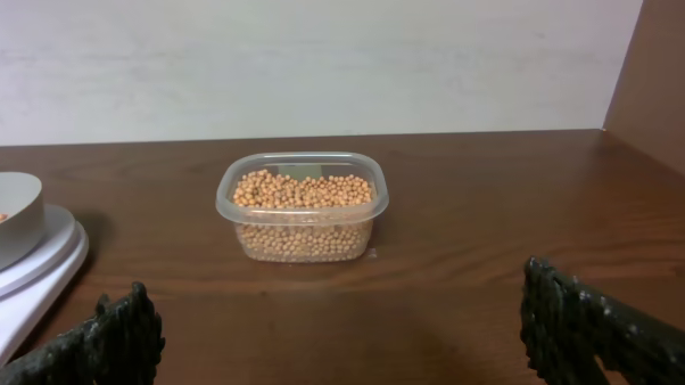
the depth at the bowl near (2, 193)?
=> 36.2 cm
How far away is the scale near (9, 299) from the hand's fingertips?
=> 33.7 cm
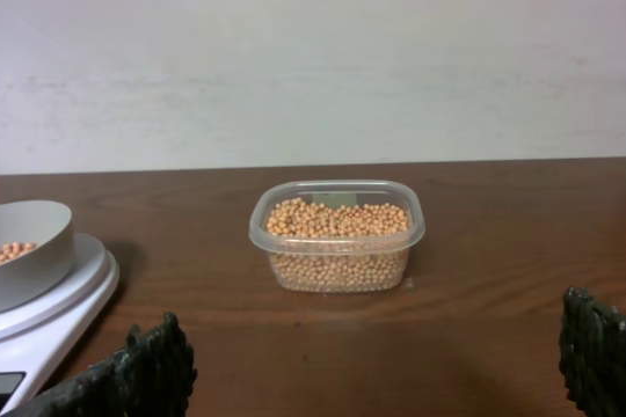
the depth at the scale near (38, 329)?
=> 30.0 cm
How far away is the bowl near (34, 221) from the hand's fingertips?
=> 41.7 cm
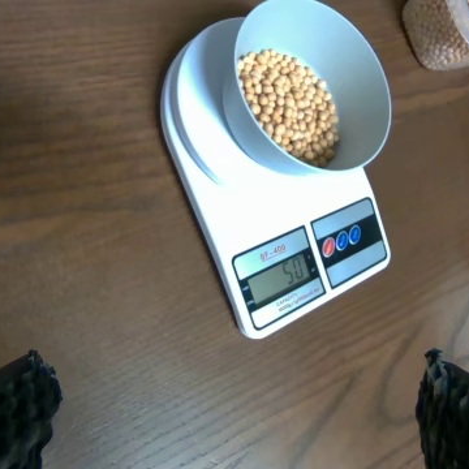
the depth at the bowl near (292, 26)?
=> 29.6 cm
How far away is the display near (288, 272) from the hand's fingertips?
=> 22.0 cm
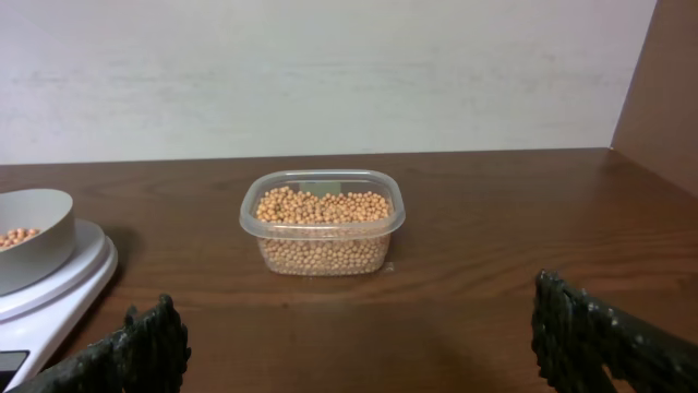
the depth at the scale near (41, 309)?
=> 30.0 cm
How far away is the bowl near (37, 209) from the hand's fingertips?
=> 41.7 cm
